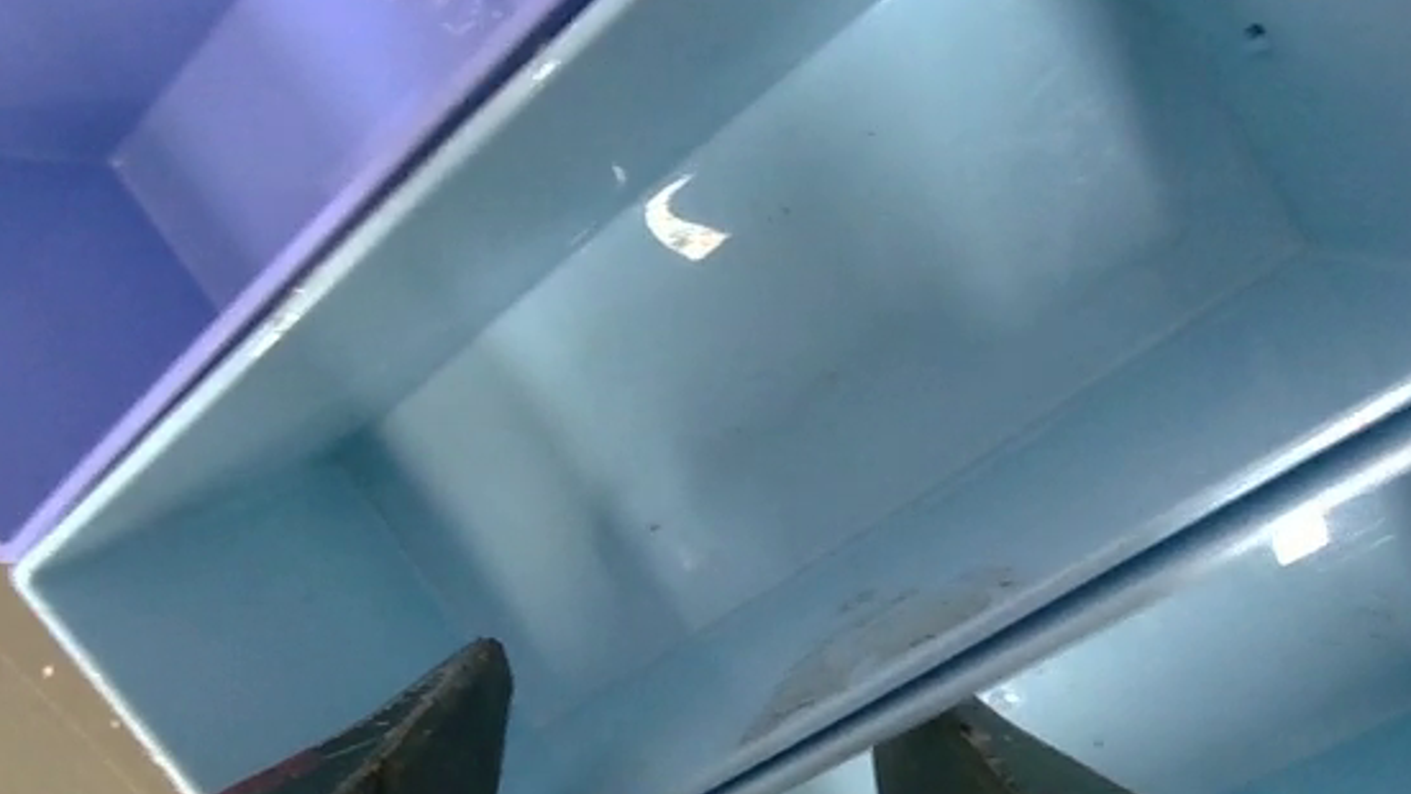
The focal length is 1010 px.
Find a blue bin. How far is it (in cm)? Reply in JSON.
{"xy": [915, 259], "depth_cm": 16.3}
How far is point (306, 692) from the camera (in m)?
0.163
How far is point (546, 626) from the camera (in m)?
0.198
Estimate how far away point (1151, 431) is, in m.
0.125
